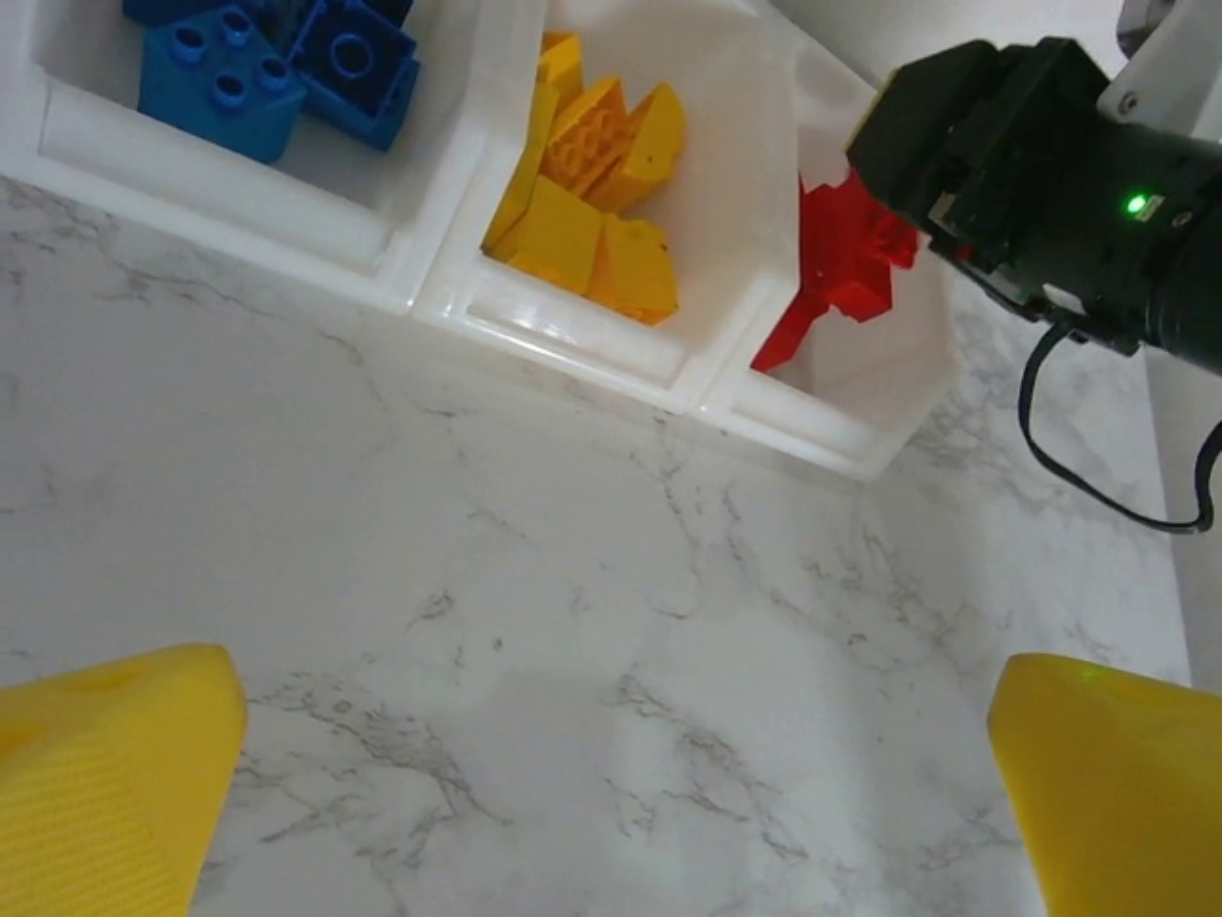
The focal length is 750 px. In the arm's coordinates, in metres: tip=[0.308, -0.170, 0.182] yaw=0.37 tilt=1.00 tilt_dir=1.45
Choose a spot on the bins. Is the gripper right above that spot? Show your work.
Bins: pixel (430, 287)
Going straight down, the gripper lands at: (286, 692)
Error right in the image ≈ 0.019 m
Error up in the image ≈ 0.128 m
Image right, in the arm's axes = (cos(yaw), sin(yaw)) = (cos(0.37), sin(0.37)) = (0.932, 0.362)
Image up, in the arm's axes = (-sin(yaw), cos(yaw)) = (-0.362, 0.932)
Move = error right × image right + error up × image up = 0.019 × (0.932, 0.362) + 0.128 × (-0.362, 0.932) = (-0.029, 0.126) m
Goal = tip + move = (0.308, -0.170) + (-0.029, 0.126) = (0.279, -0.044) m
Length of the move = √((-0.029)² + 0.126²) = 0.129 m
Lined up (within 0.02 m)? 0.129 ≥ 0.02, so no
